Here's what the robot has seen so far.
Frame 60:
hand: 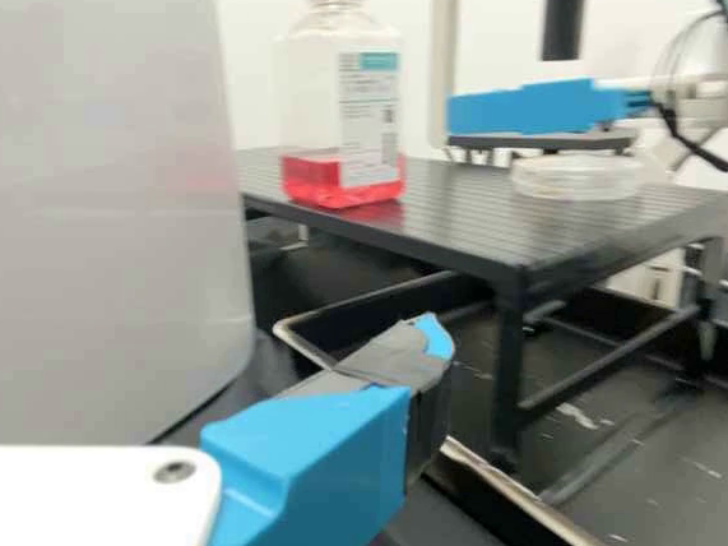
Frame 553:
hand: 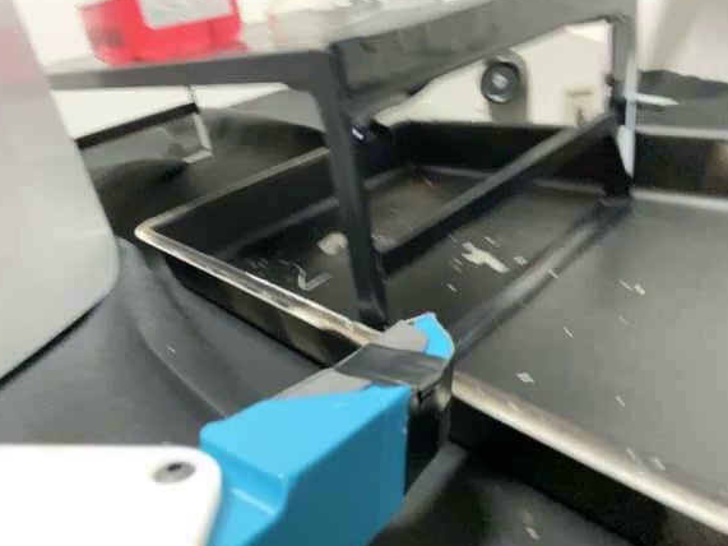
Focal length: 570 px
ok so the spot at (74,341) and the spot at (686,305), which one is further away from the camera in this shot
the spot at (74,341)
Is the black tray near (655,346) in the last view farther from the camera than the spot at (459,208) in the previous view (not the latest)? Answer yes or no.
no
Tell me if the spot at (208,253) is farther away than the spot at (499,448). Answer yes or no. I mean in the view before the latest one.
yes
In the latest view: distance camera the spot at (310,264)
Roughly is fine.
395 mm
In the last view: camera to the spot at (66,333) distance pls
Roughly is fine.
363 mm
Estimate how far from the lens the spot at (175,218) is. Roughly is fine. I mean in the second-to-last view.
375 mm
